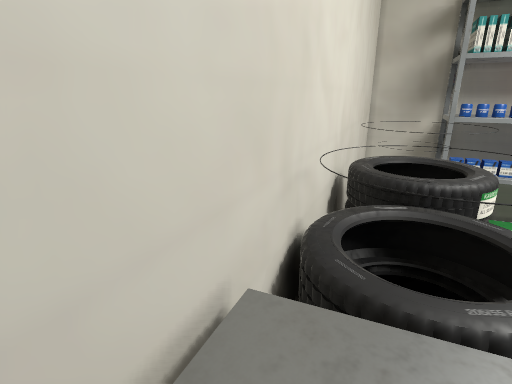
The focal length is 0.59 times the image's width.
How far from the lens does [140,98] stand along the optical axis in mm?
317

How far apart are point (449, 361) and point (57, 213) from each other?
18.54 inches

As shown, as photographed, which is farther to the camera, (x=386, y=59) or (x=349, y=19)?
(x=386, y=59)

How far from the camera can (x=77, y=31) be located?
24.9cm

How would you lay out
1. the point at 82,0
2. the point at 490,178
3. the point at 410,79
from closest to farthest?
the point at 82,0 < the point at 490,178 < the point at 410,79

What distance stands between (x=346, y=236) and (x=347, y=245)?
0.037m

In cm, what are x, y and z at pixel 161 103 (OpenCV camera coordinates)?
(-10.6, -9.9, 34.6)

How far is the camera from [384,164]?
1537mm

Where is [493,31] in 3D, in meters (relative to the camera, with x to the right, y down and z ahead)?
(1.539, -1.040, 2.007)

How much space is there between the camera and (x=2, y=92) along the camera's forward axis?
0.679ft

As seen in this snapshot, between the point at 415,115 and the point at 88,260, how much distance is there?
2.946 metres

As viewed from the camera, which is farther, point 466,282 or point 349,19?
point 349,19

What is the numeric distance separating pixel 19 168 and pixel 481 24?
266.3 cm

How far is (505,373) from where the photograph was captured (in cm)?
37.3

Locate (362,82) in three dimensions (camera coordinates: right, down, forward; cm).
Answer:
(70.7, -72.6, 205.5)

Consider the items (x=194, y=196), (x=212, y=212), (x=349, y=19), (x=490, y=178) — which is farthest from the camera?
(x=349, y=19)

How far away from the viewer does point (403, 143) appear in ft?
9.149

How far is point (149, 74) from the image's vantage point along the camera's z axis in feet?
1.065

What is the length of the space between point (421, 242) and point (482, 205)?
0.290m

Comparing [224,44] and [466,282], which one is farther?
[466,282]

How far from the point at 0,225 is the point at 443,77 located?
9.963 feet

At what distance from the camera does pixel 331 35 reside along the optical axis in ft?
3.498

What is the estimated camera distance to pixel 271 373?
1.227 ft
